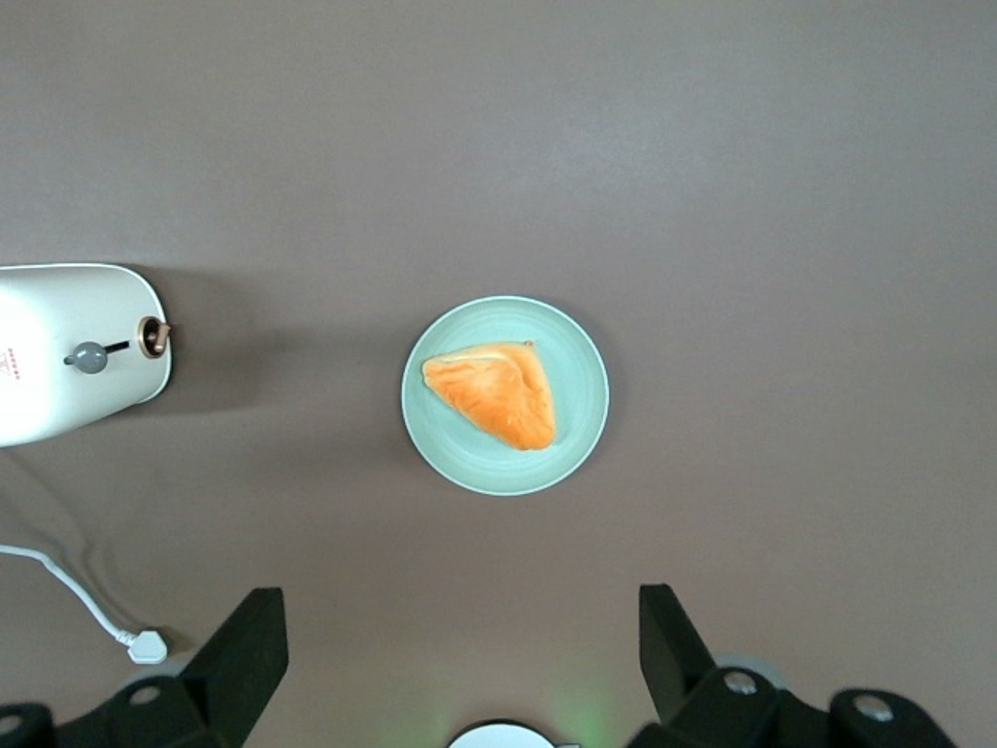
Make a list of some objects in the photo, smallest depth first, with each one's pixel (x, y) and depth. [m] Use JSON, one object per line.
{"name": "white appliance", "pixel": [81, 343], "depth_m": 0.459}
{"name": "orange bread pastry", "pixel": [503, 390], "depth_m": 0.556}
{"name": "light green plate", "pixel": [468, 457], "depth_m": 0.607}
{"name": "white power plug", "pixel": [145, 647], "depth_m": 0.646}

